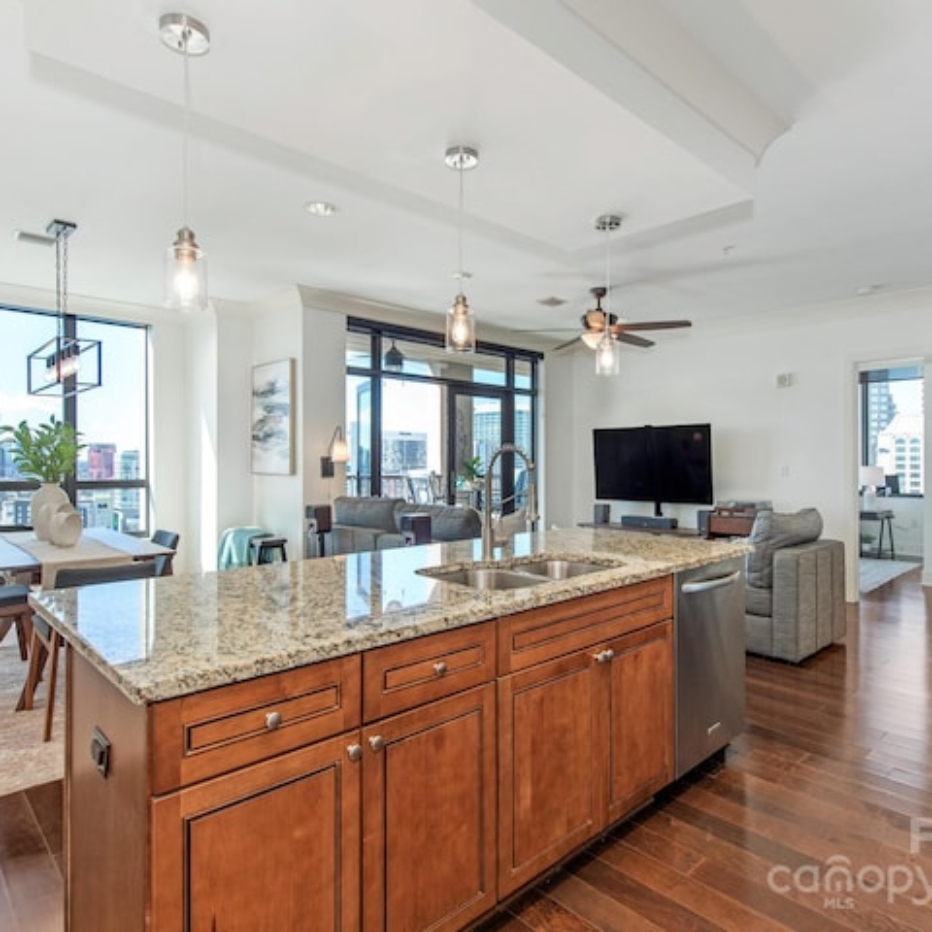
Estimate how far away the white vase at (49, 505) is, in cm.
421.5
